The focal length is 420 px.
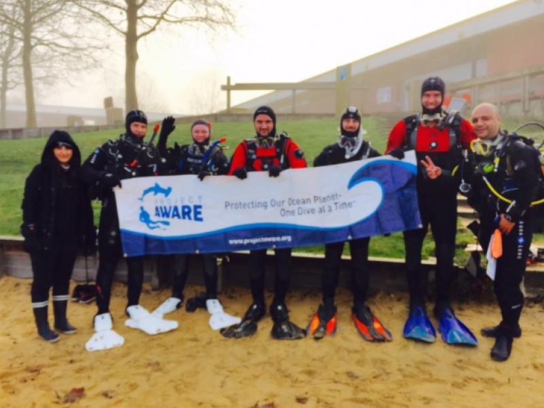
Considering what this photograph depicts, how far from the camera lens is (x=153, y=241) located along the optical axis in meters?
4.85

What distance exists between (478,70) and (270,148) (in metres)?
19.6

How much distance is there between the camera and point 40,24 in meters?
22.6

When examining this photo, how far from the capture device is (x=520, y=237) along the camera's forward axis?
156 inches

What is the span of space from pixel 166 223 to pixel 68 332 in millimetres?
1592

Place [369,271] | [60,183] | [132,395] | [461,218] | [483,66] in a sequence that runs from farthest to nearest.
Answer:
1. [483,66]
2. [461,218]
3. [369,271]
4. [60,183]
5. [132,395]

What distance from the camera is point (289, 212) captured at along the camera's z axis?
15.6 ft

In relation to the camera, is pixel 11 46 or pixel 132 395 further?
pixel 11 46

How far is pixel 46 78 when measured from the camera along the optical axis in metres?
30.5

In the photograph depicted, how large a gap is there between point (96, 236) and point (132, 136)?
1.25 metres

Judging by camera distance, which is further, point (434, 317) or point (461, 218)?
point (461, 218)

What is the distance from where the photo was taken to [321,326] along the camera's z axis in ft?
14.8

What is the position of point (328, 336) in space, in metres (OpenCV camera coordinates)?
(0.59, 1.40, 4.42)

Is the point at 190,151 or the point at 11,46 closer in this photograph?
the point at 190,151

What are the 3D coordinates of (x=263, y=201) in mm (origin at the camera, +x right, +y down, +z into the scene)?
(-92, -27, 4750)

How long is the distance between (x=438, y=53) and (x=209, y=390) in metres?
22.4

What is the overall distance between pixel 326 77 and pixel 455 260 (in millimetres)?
23283

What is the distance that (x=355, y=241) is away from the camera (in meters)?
4.64

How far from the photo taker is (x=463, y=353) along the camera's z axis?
4.06 meters

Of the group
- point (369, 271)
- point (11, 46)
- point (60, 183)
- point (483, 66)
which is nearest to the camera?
point (60, 183)

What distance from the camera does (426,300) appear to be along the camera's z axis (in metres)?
5.10

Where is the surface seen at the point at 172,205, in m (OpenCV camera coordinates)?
(-1.15, 0.01, 4.83)

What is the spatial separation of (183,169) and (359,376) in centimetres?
304
